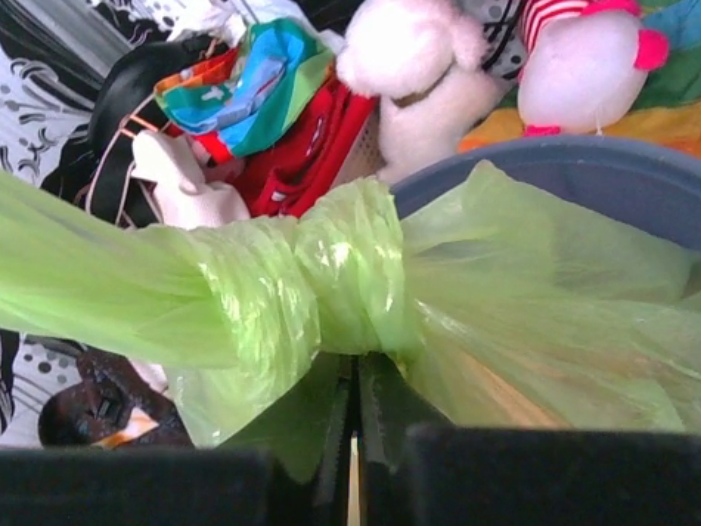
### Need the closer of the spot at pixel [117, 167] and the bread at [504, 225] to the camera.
I can't spot any bread.

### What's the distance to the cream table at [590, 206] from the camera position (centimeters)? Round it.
I can't answer that: there isn't a cream table in the photo.

